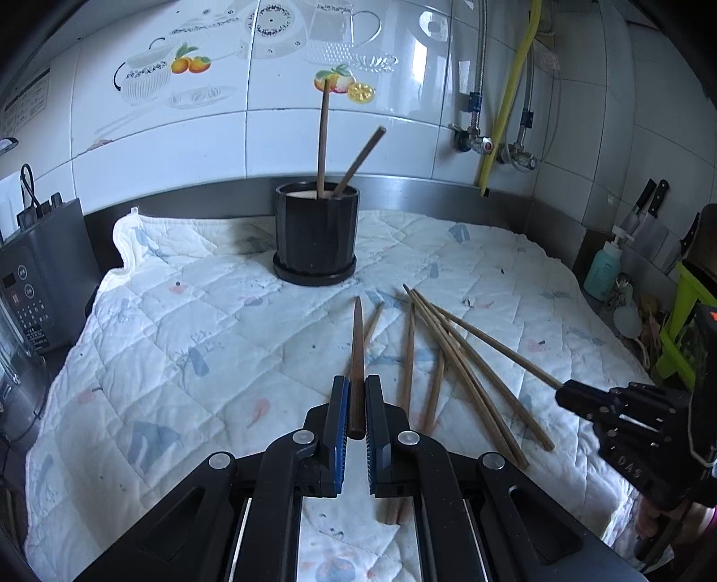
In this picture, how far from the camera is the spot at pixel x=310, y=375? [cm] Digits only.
22.6

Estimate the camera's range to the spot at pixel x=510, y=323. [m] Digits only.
0.310

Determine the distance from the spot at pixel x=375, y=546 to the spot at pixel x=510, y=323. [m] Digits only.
0.290

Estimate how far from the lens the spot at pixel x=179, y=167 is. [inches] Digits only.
12.5

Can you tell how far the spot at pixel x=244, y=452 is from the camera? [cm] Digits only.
16.1

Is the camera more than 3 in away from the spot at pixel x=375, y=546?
Yes

